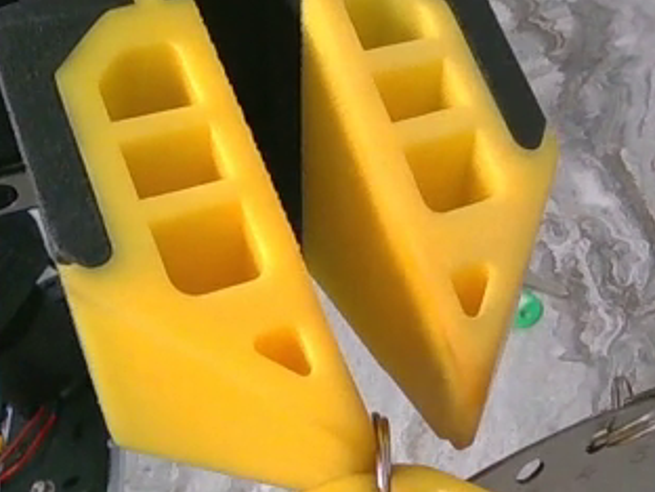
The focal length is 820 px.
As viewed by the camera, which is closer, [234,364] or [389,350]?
[234,364]

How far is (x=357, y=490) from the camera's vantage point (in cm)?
8.6

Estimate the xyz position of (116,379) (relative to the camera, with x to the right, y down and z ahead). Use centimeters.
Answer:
(-2.4, 1.5, 9.6)

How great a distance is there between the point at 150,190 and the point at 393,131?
0.103 feet

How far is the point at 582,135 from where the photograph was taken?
497 millimetres

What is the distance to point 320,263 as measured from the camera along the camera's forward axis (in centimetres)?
14.2

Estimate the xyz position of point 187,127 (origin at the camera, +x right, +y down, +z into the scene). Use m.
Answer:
(-0.017, -0.014, 0.100)

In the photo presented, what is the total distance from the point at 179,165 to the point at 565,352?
1.118 ft

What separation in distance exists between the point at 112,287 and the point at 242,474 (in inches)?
1.10

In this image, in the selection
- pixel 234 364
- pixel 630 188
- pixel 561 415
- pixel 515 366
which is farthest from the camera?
pixel 630 188

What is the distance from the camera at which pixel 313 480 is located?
0.095 meters

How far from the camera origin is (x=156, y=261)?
92 millimetres

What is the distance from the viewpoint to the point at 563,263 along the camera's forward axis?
1.449 ft

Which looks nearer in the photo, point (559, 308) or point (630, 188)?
point (559, 308)

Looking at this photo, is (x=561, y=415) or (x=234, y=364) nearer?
(x=234, y=364)

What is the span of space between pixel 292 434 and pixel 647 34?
51.8cm

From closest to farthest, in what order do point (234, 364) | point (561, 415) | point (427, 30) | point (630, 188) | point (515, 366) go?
point (234, 364) → point (427, 30) → point (561, 415) → point (515, 366) → point (630, 188)

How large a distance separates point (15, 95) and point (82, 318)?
2.9 centimetres

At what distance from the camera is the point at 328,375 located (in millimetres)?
90

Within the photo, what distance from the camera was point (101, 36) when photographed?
4.10 inches

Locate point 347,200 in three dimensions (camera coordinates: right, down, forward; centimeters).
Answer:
(0.3, -0.7, 11.7)

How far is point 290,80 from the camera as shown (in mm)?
133

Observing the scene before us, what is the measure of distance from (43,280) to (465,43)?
44.8cm
